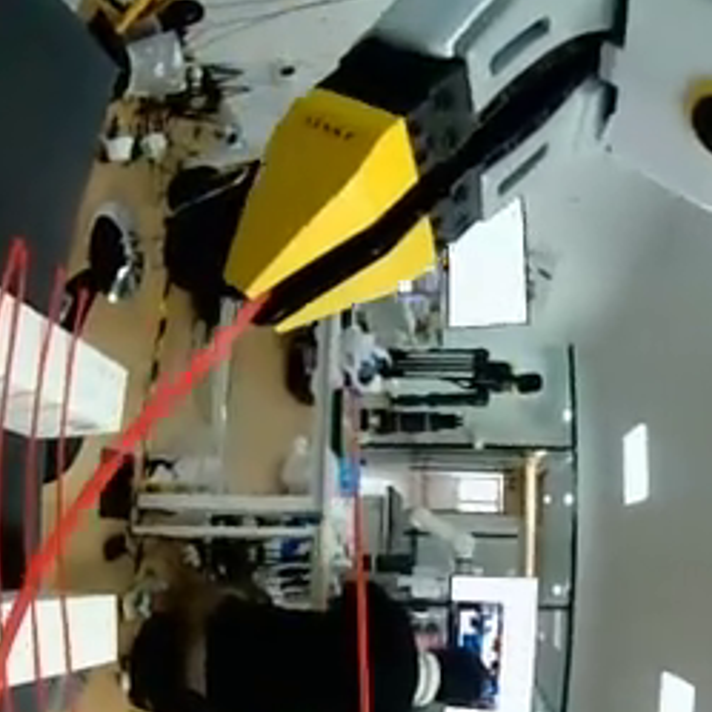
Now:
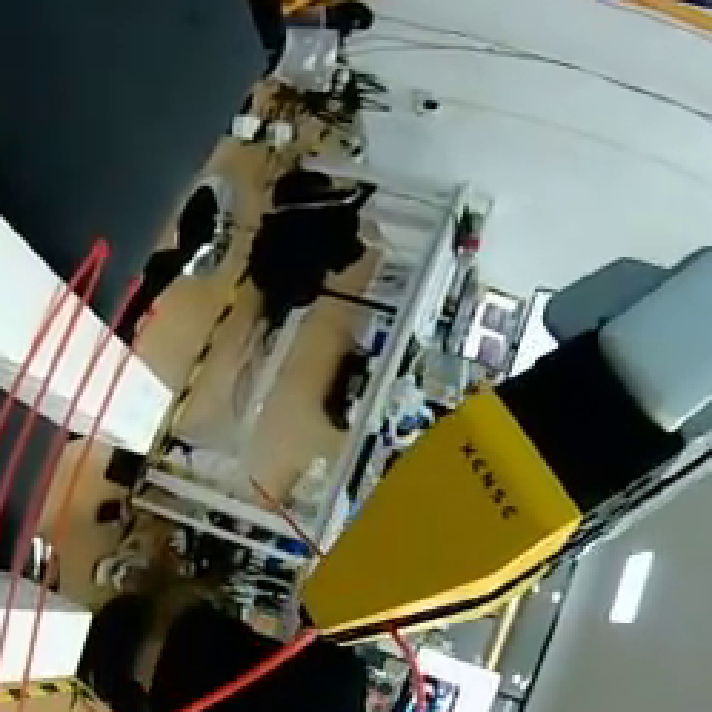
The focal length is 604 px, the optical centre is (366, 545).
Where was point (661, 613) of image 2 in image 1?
[673, 480]
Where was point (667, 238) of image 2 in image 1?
hidden
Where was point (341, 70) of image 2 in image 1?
[192, 67]
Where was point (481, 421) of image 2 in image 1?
[311, 102]
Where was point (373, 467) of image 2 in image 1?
[348, 419]
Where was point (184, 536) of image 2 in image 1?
[194, 549]
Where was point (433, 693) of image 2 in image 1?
[478, 617]
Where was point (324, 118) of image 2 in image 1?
[192, 117]
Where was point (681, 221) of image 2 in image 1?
hidden
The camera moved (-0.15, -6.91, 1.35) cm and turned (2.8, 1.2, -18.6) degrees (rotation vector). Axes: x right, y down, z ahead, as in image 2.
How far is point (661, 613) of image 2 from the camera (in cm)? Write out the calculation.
Same point in image 1: (673, 480)
Lens distortion: too large to triangulate
Depth by eye ≈ 372.8 cm
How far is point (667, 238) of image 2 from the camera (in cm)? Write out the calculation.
Same point in image 1: hidden, so can't triangulate
Depth by eye ≈ 259.6 cm
